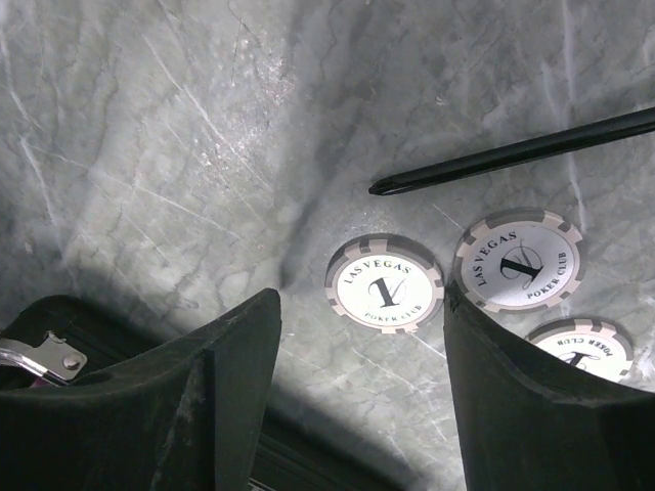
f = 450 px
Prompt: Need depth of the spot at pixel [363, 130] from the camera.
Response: 11.8cm

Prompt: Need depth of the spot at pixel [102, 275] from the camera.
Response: 17.3cm

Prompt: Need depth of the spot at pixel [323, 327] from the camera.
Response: 16.7cm

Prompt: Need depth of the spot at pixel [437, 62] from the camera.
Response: 10.4cm

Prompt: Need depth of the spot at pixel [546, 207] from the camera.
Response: 12.0cm

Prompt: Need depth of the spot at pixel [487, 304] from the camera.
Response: 14.3cm

